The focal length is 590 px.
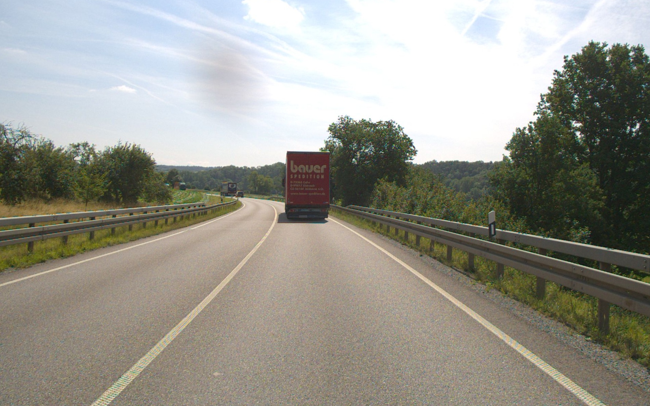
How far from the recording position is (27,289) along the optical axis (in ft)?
30.3

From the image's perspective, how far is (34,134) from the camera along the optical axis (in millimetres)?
52998

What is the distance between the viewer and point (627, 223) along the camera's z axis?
51.3 meters

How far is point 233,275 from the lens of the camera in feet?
35.7

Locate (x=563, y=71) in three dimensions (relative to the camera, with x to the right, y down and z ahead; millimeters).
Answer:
(22457, -11845, 54998)

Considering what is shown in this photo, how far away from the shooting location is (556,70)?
56100 mm

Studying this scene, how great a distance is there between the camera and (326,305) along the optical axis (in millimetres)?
7954

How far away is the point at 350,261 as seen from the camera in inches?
523

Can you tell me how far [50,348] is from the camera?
18.6 feet

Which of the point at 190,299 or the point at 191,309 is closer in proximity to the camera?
the point at 191,309

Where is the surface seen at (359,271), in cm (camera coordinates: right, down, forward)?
(66, 128, 1145)

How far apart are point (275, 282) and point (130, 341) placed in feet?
14.1

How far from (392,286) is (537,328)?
3.33 m

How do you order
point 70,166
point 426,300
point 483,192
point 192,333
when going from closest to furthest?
point 192,333, point 426,300, point 483,192, point 70,166

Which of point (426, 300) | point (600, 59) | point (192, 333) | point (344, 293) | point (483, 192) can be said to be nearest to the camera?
point (192, 333)

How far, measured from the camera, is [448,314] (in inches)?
292

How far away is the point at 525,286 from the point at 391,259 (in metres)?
4.36

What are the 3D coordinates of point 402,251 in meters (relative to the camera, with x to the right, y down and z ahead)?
(2.02, 1.22, 15.35)

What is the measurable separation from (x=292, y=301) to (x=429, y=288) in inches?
94.2

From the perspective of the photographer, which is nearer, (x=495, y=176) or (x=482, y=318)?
(x=482, y=318)

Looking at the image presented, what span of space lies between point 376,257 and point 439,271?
8.86 feet

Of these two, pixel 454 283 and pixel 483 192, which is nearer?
pixel 454 283

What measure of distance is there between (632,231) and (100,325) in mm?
53002
